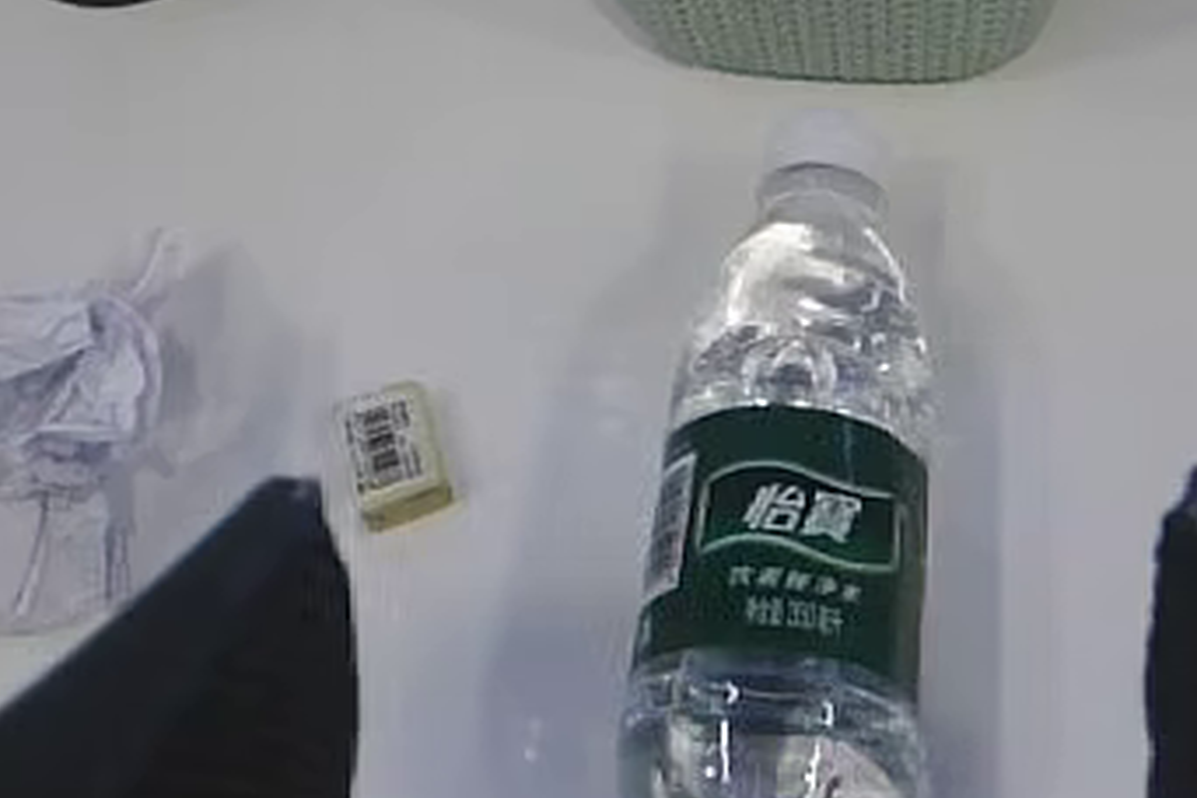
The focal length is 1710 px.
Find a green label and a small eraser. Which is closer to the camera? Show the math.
Green label: pixel (792, 509), depth ~ 34.9 cm
Small eraser: pixel (393, 456), depth ~ 41.8 cm
Compare the depths: 34.9 < 41.8
Closer: green label
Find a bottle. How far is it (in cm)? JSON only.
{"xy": [768, 736], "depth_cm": 32.6}
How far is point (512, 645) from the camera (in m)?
0.398
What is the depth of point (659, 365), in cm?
44.1
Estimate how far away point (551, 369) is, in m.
0.444
